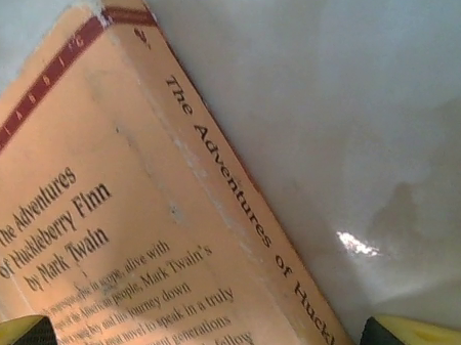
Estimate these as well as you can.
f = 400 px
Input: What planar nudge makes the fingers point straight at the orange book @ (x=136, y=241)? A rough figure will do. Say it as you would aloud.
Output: Seventeen millimetres left; twenty-two millimetres up.
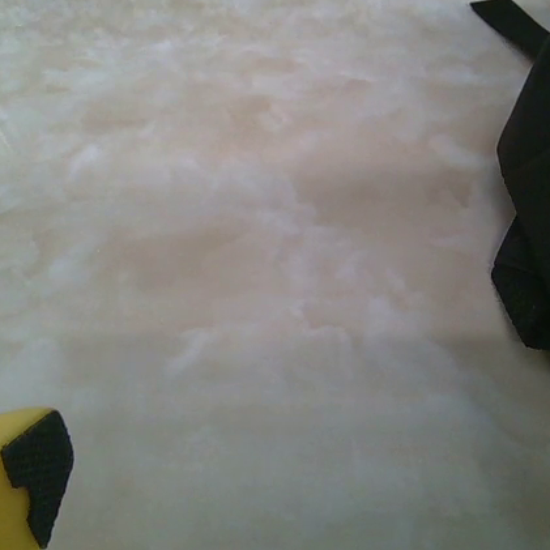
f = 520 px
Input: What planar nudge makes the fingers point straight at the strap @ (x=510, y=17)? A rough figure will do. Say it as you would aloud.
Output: One hundred six millimetres right; sixty-four millimetres up.
